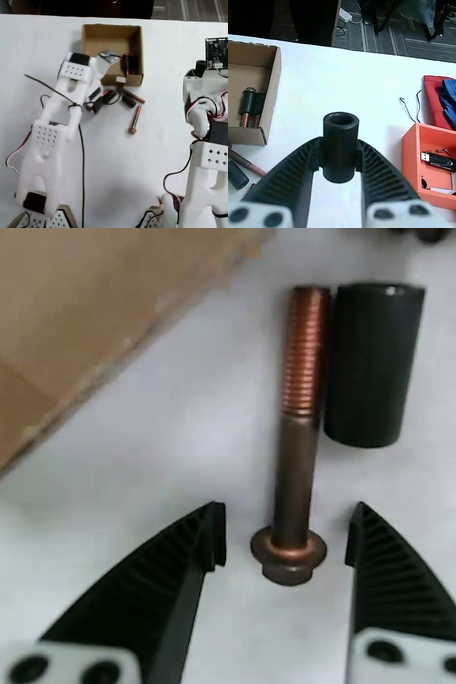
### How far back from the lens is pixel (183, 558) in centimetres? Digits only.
10.9

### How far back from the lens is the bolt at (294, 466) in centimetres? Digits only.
12.1

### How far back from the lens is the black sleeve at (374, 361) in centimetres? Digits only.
10.1

